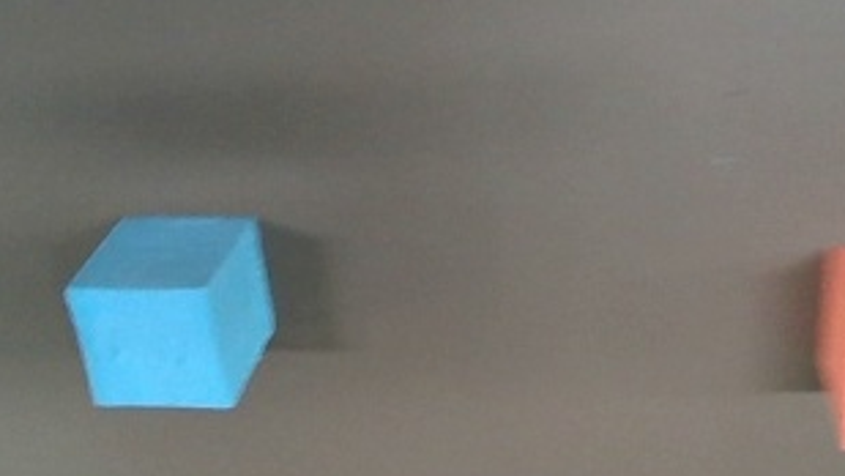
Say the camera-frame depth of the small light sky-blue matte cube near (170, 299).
422 millimeters.
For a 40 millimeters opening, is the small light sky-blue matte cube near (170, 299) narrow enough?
Nope.
